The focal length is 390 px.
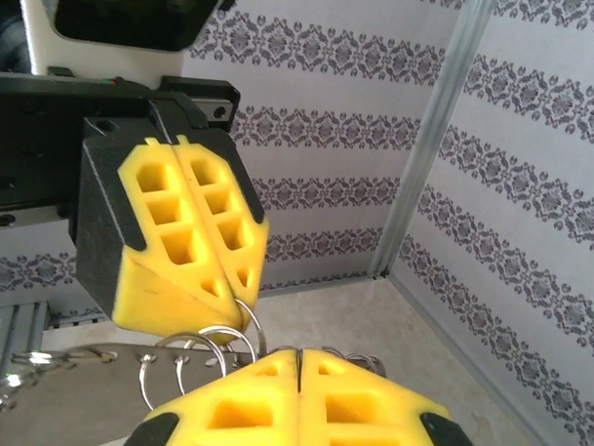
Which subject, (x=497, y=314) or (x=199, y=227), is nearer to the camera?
(x=199, y=227)

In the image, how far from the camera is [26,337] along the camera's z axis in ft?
2.00

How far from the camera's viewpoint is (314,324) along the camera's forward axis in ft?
2.47

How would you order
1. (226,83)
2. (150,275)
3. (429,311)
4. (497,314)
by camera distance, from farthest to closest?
(429,311) > (497,314) > (226,83) > (150,275)

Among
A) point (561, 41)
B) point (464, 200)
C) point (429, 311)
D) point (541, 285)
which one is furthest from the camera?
point (429, 311)

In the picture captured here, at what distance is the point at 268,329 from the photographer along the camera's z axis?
28.43 inches

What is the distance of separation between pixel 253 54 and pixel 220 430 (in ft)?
1.99

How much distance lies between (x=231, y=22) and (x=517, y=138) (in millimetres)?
503

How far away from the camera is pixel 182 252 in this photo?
0.386 feet

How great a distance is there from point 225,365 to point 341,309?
71.6 centimetres

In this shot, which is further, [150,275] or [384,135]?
[384,135]

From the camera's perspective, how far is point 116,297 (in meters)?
0.11

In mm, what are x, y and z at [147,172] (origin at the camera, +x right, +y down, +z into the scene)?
(-46, -16, 117)

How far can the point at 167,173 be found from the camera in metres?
0.12

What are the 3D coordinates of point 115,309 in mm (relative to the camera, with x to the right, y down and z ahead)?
(-55, 26, 115)

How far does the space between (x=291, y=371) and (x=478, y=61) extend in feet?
2.58

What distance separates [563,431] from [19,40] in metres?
0.82

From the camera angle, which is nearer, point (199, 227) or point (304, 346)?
point (199, 227)

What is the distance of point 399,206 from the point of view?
890 millimetres

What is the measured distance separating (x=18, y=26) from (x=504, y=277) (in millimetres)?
746

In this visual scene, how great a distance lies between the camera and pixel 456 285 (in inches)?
31.15

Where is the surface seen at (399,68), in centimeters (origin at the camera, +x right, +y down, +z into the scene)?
(18.8, -28.3, 70.2)

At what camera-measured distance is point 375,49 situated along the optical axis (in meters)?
0.66
